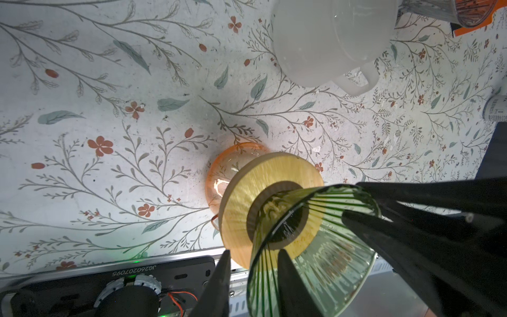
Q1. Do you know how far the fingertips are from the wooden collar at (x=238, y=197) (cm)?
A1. 4.6 cm

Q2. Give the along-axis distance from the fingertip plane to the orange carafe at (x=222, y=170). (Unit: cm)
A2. 12.6 cm

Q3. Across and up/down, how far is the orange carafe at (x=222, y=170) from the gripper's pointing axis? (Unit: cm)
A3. Left: 3.6 cm / down: 2.1 cm

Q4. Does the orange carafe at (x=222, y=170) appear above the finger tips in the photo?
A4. Yes

